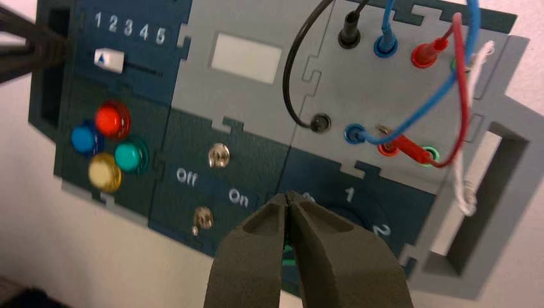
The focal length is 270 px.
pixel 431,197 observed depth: 17 cm
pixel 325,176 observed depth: 19 cm
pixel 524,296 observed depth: 24 cm
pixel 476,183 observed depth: 19 cm
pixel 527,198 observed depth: 16 cm
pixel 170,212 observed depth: 23 cm
